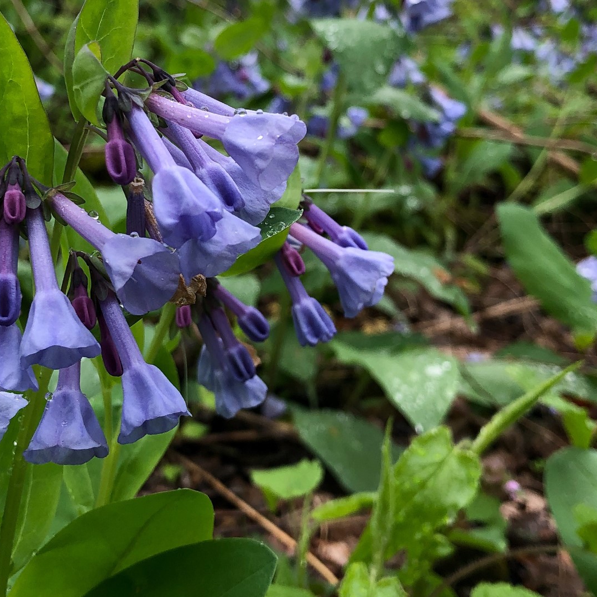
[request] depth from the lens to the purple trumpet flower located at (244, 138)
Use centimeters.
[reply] 11.6
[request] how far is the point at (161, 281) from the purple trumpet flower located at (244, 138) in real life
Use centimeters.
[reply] 2.5
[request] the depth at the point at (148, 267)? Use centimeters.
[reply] 11.3
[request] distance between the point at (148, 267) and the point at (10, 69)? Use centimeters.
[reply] 4.4
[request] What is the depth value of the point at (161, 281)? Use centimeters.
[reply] 11.4
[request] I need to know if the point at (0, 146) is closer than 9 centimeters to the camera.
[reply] No.
